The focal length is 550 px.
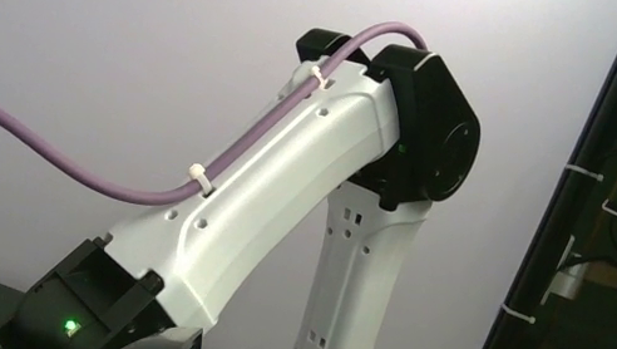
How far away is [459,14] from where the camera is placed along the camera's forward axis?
72.9 centimetres

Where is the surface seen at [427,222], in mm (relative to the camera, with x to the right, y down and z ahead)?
(158, 67, 762)

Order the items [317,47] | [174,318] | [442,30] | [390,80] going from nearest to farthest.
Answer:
[174,318] < [390,80] < [317,47] < [442,30]

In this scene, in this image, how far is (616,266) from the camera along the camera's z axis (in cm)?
78.0

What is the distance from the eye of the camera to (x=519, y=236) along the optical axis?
76.4 cm

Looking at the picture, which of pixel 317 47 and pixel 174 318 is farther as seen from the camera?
pixel 317 47

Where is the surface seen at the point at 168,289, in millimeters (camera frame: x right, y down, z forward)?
(-65, 53, 244)

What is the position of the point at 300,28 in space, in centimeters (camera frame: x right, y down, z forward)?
(-1.3, -18.9, 72.7)

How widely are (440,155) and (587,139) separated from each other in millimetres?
466

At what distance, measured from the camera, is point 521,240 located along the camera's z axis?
0.764m

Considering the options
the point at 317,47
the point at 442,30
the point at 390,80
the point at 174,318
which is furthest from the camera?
the point at 442,30

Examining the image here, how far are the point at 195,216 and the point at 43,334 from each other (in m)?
0.091

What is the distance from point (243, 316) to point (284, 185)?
20.41 inches

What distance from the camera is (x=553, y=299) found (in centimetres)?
77.4

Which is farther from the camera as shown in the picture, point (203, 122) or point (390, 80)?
point (203, 122)

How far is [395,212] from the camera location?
1.236ft

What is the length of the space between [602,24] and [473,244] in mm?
315

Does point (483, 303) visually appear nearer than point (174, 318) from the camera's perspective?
No

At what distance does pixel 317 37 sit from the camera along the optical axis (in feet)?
1.188

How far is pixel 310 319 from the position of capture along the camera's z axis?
42.7 cm

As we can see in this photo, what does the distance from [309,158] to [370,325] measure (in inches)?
6.95

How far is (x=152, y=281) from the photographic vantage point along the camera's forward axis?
0.792 feet

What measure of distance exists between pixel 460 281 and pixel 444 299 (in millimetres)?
33
